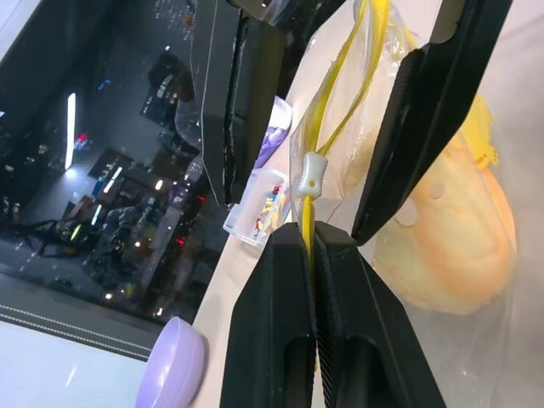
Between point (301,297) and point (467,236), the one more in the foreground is point (301,297).
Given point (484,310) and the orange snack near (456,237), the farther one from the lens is point (484,310).
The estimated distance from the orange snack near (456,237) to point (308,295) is 0.096 meters.
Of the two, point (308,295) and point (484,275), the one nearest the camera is point (308,295).
